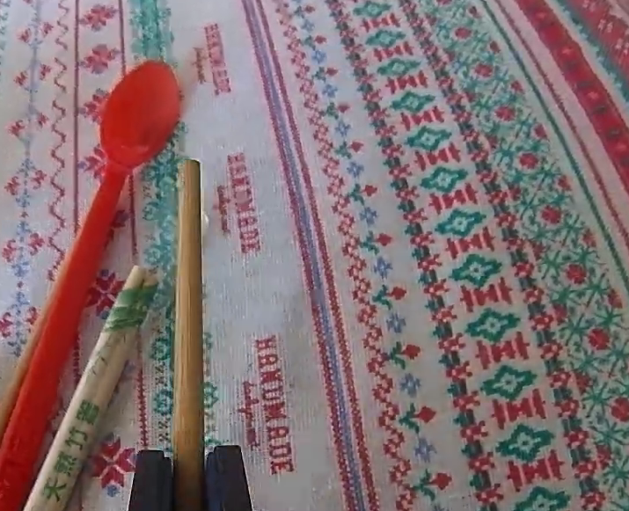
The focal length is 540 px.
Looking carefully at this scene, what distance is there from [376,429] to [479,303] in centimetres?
4.9

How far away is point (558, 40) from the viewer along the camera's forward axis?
0.25 m

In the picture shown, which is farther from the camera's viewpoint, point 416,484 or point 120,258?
point 120,258

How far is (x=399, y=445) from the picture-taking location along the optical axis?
17.5 centimetres

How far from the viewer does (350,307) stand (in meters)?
0.20

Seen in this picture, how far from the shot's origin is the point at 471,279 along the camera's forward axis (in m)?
0.20

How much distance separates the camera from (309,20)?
0.26 m

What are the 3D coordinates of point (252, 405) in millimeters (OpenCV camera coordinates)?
(-17, 43, 183)

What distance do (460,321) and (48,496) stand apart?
0.13 meters

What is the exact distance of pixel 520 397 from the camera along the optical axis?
17.8 centimetres

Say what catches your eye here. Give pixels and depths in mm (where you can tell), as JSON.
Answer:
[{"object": "table", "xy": [493, 228], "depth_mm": 205}, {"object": "wooden chopstick", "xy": [187, 316]}, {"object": "red spoon", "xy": [89, 263], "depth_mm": 202}]

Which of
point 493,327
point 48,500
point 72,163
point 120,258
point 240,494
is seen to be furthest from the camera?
point 72,163

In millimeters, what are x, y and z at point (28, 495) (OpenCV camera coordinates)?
(-84, 72, 172)

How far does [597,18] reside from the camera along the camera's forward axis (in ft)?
0.83

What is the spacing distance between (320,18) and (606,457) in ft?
0.65

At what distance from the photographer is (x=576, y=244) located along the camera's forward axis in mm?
200

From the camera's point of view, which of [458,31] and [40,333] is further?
[458,31]

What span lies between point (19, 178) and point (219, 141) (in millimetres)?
80
